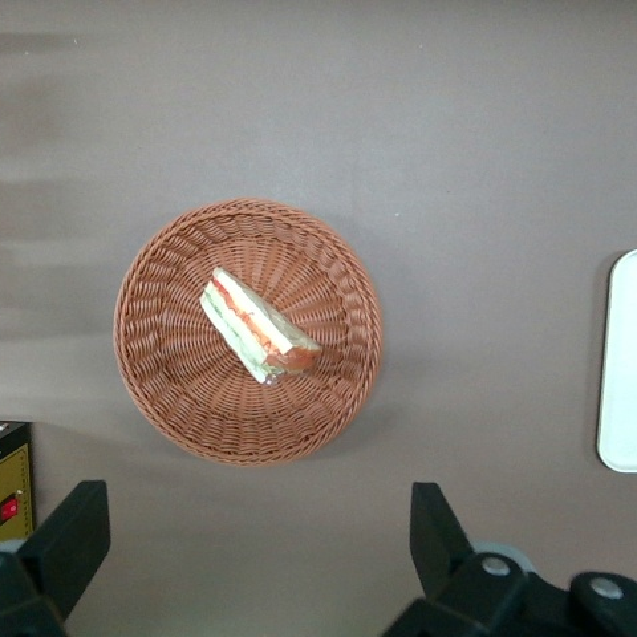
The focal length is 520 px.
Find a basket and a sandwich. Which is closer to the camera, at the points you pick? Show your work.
Basket: pixel (159, 385), depth ≈ 59.8 cm
Sandwich: pixel (259, 329), depth ≈ 50.5 cm
Comparison: 50.5 < 59.8
Closer to the camera: sandwich
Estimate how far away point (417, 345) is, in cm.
60.7
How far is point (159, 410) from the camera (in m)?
0.584
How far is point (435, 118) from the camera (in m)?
0.570
